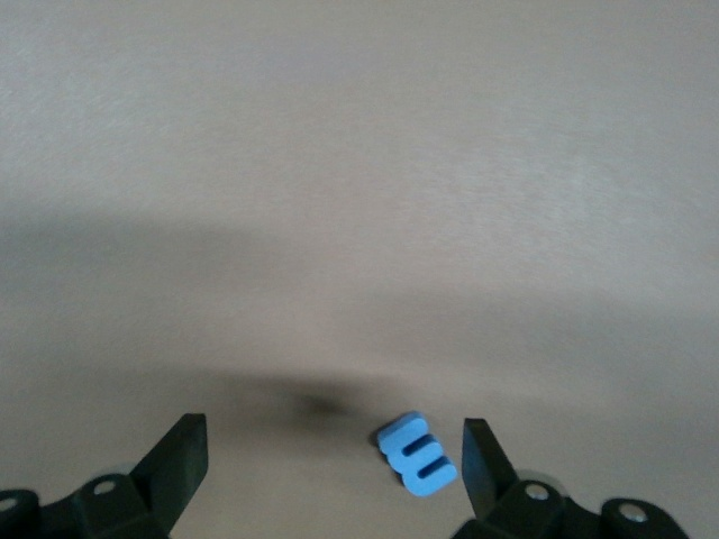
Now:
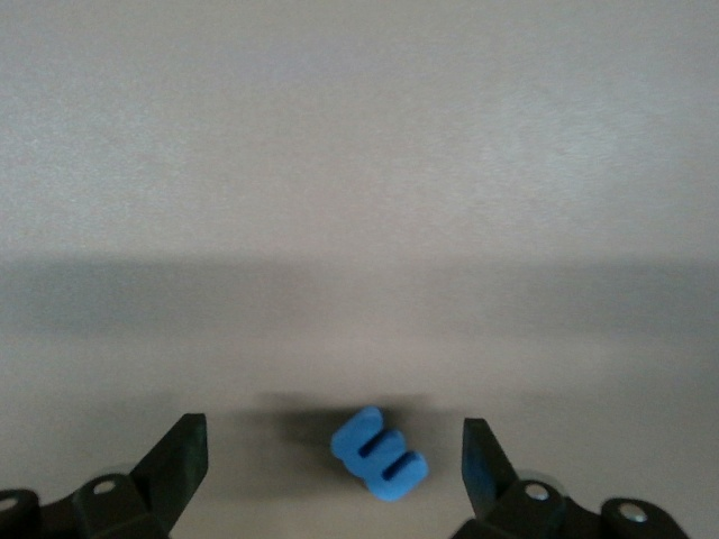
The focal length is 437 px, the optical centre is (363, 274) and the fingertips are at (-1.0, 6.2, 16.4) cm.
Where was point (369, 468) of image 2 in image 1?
[408, 465]
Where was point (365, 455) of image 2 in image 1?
[407, 454]
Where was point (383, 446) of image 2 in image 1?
[424, 449]
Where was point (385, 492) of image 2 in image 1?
[418, 488]
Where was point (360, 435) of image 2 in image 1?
[406, 437]
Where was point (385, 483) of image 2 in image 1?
[419, 480]
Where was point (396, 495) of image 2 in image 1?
[426, 492]
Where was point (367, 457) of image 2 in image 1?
[409, 456]
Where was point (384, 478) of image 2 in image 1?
[419, 476]
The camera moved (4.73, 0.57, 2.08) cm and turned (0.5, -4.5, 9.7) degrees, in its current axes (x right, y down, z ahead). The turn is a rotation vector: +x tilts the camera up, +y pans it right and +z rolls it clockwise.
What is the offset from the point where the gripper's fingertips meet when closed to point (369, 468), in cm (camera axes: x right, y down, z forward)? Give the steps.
In image 1: (408, 465)
Lens distortion: small
Without the rotation = (408, 465) rotated by (-0.5, 4.5, -9.7) degrees = (476, 459)
Disparity in x = 476 - 369 = 107 px
Pixels from centre = 476 - 363 = 113 px
Depth = (focal length * move right - pixels from centre * move ahead) / disparity = (437 * 4.73 - 113 * 2.08) / 107 = (2067.01 - 235.04) / 107 = 1831.97 / 107 = 17.1 cm
Right of the camera = (x - centre x) * depth / focal length = (369 - 363) * 17.1 / 437 = 0.2 cm
Down from the camera = (y - centre y) * depth / focal length = (468 - 274) * 17.1 / 437 = 7.6 cm
Offset = (right, down, depth) - fingertips = (0.2, 7.6, 17.1) - (-1.0, 6.2, 16.4) = (1.2, 1.4, 0.7) cm
Is that point where the fingertips would close? maybe
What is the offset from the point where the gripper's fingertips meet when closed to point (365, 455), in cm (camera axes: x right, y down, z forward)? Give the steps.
In image 1: (407, 454)
Lens distortion: small
Without the rotation = (407, 454) rotated by (-0.5, 4.5, -9.7) degrees = (473, 448)
Disparity in x = 473 - 365 = 108 px
Pixels from centre = 473 - 363 = 110 px
Depth = (focal length * move right - pixels from centre * move ahead) / disparity = (437 * 4.73 - 110 * 2.08) / 108 = (2067.01 - 228.8) / 108 = 1838.21 / 108 = 17.0 cm
Right of the camera = (x - centre x) * depth / focal length = (365 - 363) * 17.0 / 437 = 0.1 cm
Down from the camera = (y - centre y) * depth / focal length = (455 - 274) * 17.0 / 437 = 7.0 cm
Offset = (right, down, depth) - fingertips = (0.1, 7.0, 17.0) - (-1.0, 6.2, 16.4) = (1.1, 0.8, 0.6) cm
Is that point where the fingertips would close? yes
